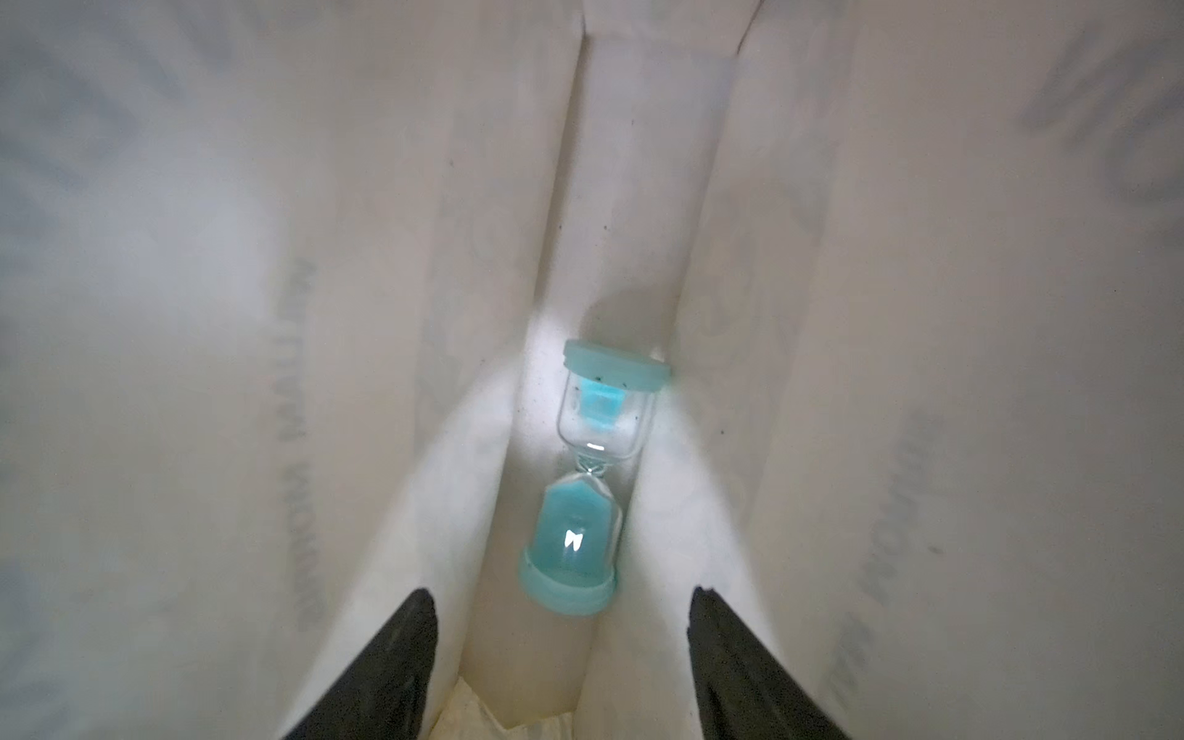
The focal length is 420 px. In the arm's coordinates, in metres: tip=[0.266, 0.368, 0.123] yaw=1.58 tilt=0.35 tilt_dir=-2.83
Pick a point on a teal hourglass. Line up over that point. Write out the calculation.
Teal hourglass: pixel (592, 473)
Going straight down, the gripper lands at: (603, 461)
Error right in the image: about -0.005 m
Error up in the image: about -0.006 m
Image right, in the arm's axes = (cos(yaw), sin(yaw)) = (cos(1.58), sin(1.58)) = (-0.009, 1.000)
Image up, in the arm's axes = (-sin(yaw), cos(yaw)) = (-1.000, -0.009)
Move = error right * image right + error up * image up = -0.005 * (-0.009, 1.000) + (-0.006) * (-1.000, -0.009) = (0.006, -0.005) m
New position = tip + move = (0.266, 0.368) + (0.006, -0.005) = (0.272, 0.363) m
Length of the move = sqrt(0.006^2 + (-0.005)^2) = 0.008 m
Already lined up (within 0.02 m)? 0.008 < 0.02, so yes
